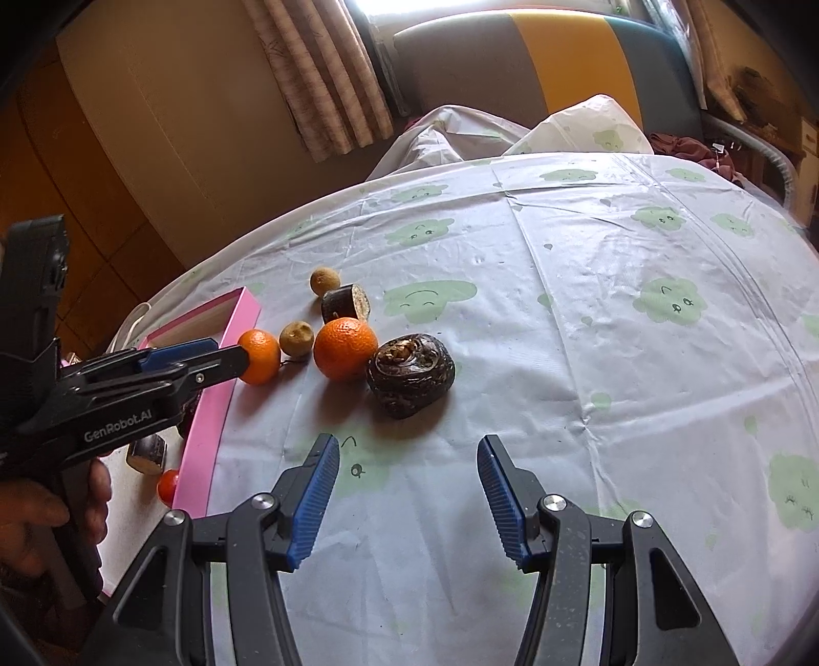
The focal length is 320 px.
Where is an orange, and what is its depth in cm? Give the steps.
Position in the image: (345, 343)
Edges: (327, 377), (359, 320)
Size in pixels = √((359 - 327)² + (377 - 320)²) = 65 px
Actual size ≈ 3.8 cm
Depth = focal length · actual size / size in pixels = 320 · 3.8 / 65 = 18.7 cm
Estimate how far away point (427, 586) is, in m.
0.11
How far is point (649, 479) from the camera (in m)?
0.10
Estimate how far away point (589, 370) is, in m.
0.15
